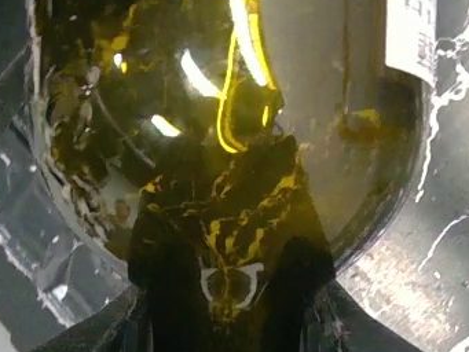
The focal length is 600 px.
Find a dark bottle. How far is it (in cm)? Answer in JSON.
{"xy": [227, 109], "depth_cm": 9.6}
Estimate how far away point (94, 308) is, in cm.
42.4
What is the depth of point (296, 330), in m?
0.116
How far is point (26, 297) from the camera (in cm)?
44.3
